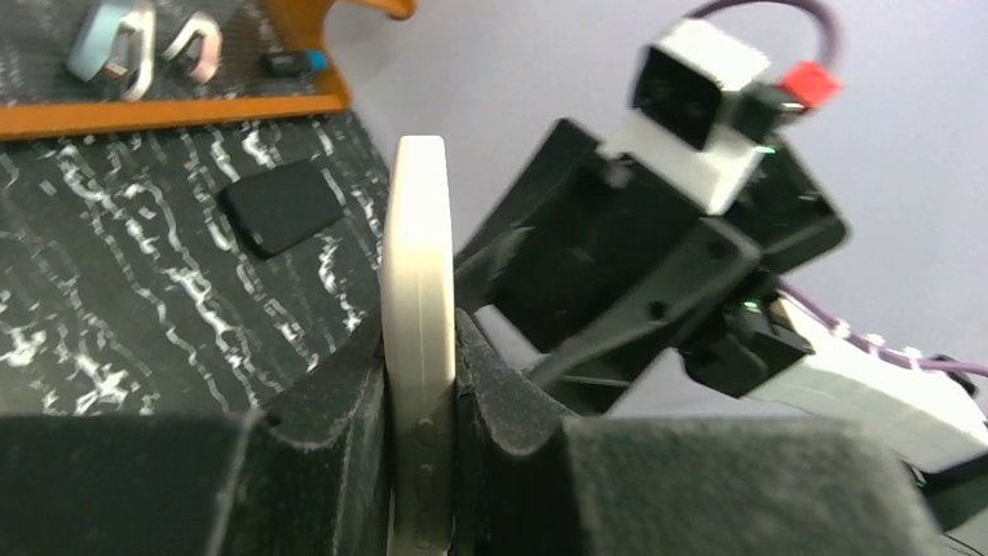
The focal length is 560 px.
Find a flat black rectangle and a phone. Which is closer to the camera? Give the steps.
Flat black rectangle: at (281, 206), depth ≈ 55.2 cm
Phone: at (419, 233), depth ≈ 10.0 cm
Compare the depths: 10.0 < 55.2
Answer: phone
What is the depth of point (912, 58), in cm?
56.6
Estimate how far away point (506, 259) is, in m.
0.255
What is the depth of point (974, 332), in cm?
62.1
